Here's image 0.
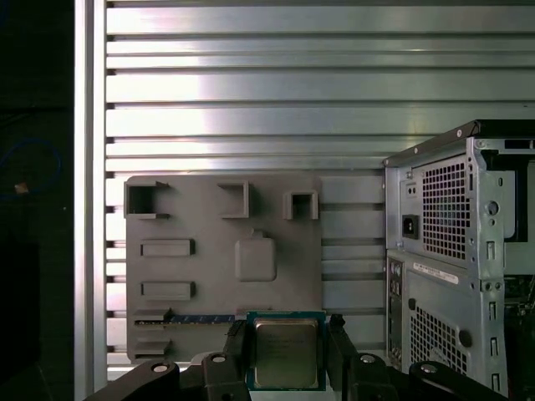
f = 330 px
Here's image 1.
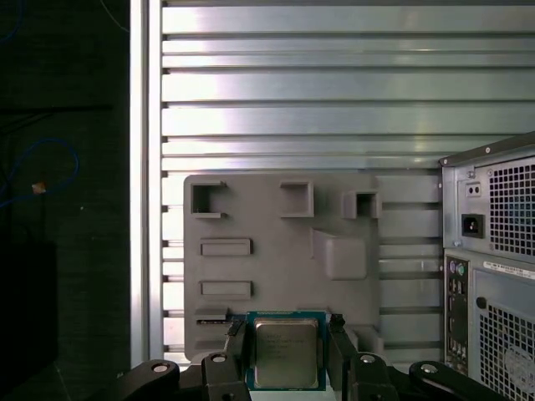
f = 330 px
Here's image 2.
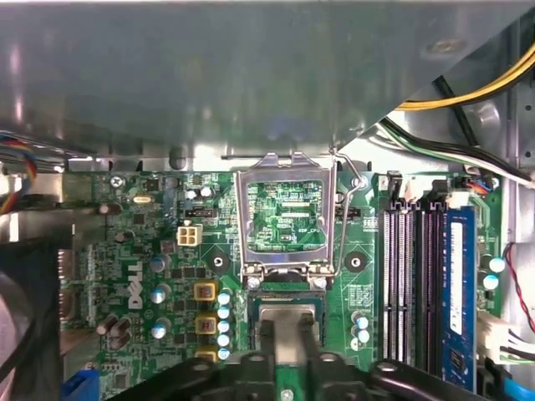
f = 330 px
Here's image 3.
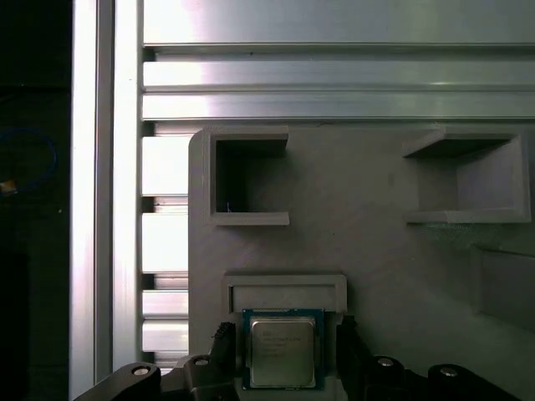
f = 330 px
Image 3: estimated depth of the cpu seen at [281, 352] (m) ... 0.150
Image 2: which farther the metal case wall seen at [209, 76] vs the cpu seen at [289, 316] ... cpu
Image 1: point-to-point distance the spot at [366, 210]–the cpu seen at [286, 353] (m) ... 0.240
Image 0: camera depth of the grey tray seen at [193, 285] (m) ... 0.369
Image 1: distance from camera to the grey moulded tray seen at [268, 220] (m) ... 0.372
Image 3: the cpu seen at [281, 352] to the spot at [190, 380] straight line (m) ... 0.058
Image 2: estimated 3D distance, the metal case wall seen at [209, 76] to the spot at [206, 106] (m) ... 0.023
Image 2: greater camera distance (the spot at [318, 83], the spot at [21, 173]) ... spot at [21, 173]
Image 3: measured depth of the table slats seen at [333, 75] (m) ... 0.176
